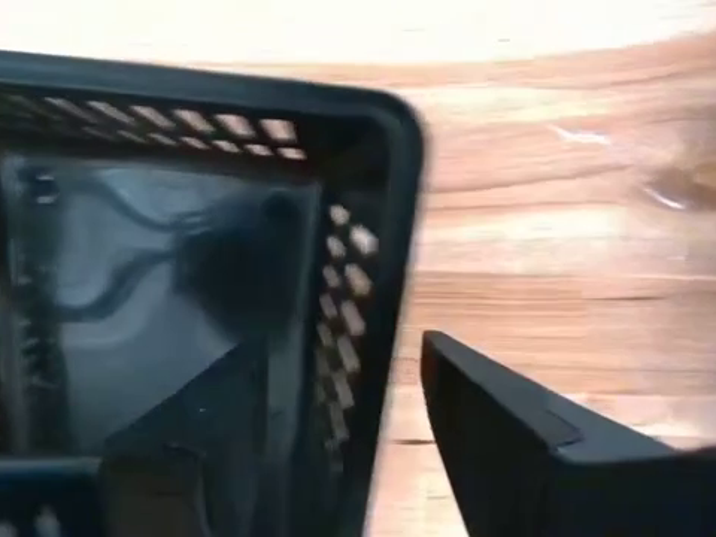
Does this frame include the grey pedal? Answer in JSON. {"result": false}
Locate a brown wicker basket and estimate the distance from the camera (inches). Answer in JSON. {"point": null, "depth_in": null}
